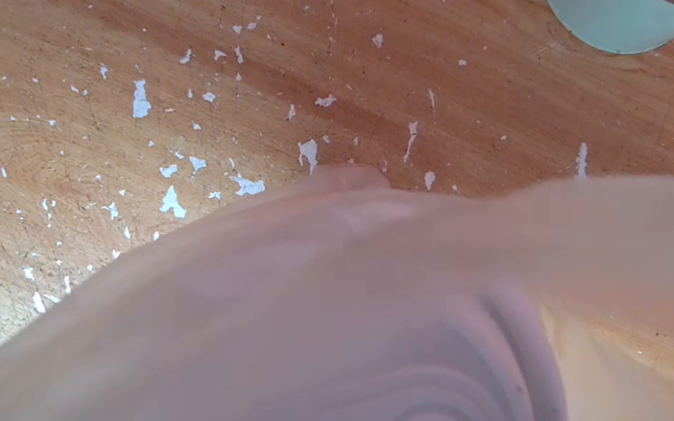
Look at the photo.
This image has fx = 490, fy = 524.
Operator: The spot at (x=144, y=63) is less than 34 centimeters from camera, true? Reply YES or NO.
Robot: YES
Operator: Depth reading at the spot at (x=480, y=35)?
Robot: around 27.7 centimeters
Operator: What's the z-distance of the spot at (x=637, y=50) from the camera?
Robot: around 26.9 centimeters
